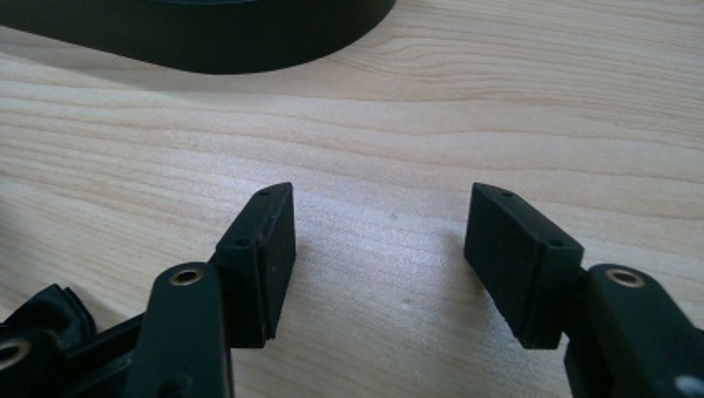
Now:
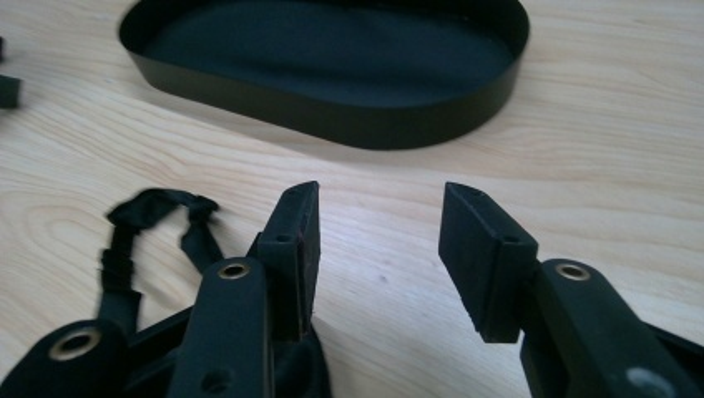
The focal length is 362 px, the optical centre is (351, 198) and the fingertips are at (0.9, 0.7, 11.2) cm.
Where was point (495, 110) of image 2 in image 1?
[379, 19]
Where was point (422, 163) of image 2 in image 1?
[280, 88]
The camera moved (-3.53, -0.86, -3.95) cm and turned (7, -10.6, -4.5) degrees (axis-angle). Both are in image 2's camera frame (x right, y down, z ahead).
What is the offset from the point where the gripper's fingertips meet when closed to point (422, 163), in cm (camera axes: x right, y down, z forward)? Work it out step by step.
Same point in image 1: (280, 88)
Lens distortion: small
With the camera's turn undone = (280, 88) rotated by (-7, 10.6, 4.5) degrees = (356, 134)
Disparity in x = 356 - 422 = -66 px
Pixels from centre = 356 - 351 = 5 px
Depth = (focal length · move right - pixels from centre · move ahead) / disparity = (362 · (-3.53) - 5 · (-3.95)) / (-66) = (-1277.86 - (-19.75)) / (-66) = -1258.11 / (-66) = 19.1 cm
Right of the camera = (x - centre x) · depth / focal length = (422 - 351) · 19.1 / 362 = 3.7 cm
Down from the camera = (y - centre y) · depth / focal length = (163 - 198) · 19.1 / 362 = -1.8 cm
Offset = (right, down, depth) - fingertips = (3.7, -1.8, 19.1) - (0.9, 0.7, 11.2) = (2.8, -2.5, 7.9) cm
Between the fingers? no
